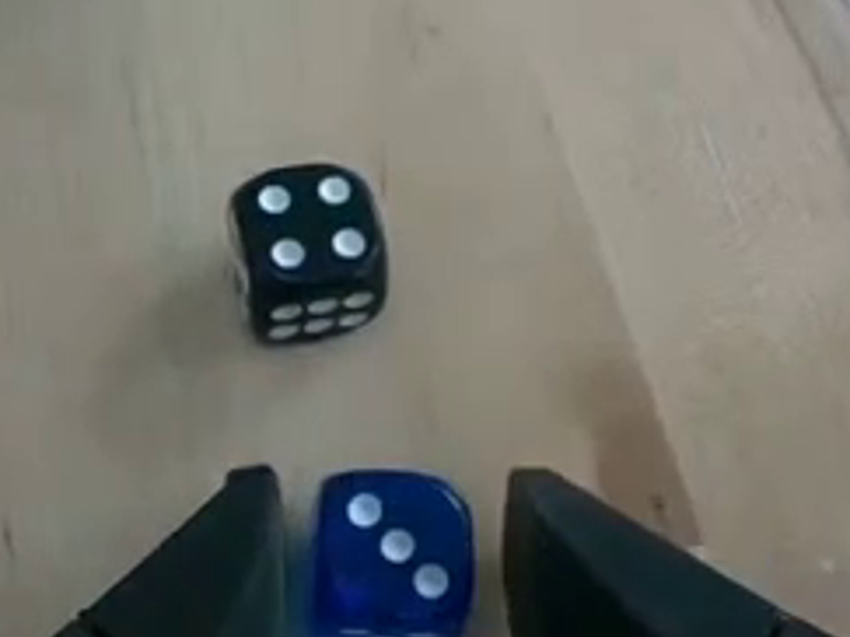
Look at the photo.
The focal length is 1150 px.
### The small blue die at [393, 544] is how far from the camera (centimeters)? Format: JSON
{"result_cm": 10}

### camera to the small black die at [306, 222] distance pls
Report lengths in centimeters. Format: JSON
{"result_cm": 11}

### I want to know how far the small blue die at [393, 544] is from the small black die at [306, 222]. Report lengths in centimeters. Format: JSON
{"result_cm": 3}

